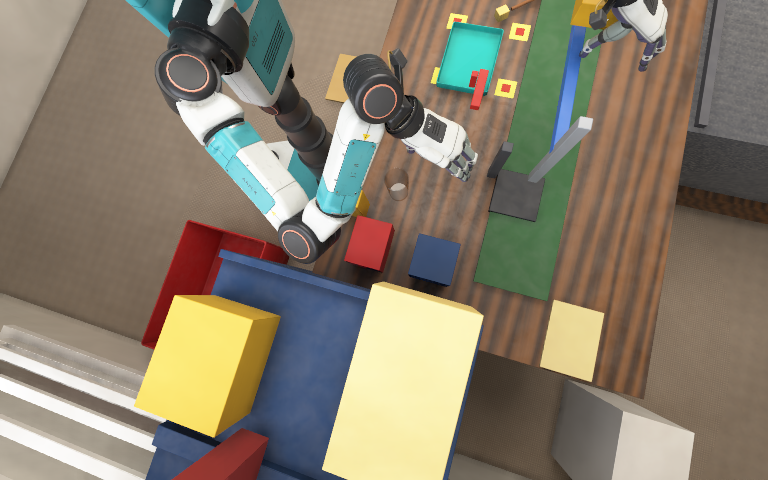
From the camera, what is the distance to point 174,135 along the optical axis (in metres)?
1.995

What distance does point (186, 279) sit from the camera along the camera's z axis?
5.412 ft

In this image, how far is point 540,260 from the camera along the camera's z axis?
90.1 cm

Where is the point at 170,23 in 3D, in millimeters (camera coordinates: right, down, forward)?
(-372, -377, 572)

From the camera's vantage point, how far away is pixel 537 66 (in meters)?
0.998

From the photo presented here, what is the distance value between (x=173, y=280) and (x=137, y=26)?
1821mm

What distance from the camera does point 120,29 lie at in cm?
217.8

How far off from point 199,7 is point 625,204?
42.87 inches

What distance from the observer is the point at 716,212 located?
5.153 ft

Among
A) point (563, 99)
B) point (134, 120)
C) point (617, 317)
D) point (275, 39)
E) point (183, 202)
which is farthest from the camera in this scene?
point (134, 120)

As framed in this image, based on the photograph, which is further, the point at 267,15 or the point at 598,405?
the point at 598,405

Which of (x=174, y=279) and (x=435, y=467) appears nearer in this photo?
(x=435, y=467)

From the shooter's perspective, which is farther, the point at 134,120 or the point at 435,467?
the point at 134,120

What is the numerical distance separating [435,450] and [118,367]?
114.2 centimetres

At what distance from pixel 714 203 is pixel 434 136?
1730mm

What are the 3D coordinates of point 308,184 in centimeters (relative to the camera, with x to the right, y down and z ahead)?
(-37.0, -27.2, 161.1)

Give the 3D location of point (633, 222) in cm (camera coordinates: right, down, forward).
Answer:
(68.6, -4.8, 90.3)

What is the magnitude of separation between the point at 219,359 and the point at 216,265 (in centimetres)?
140.2

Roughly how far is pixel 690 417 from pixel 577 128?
169.6cm

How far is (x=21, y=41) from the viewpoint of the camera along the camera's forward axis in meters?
1.985

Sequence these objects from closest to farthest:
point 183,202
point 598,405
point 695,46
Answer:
point 695,46 → point 598,405 → point 183,202

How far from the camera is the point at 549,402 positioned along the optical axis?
153.4 cm

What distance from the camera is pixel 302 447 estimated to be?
2.111 feet
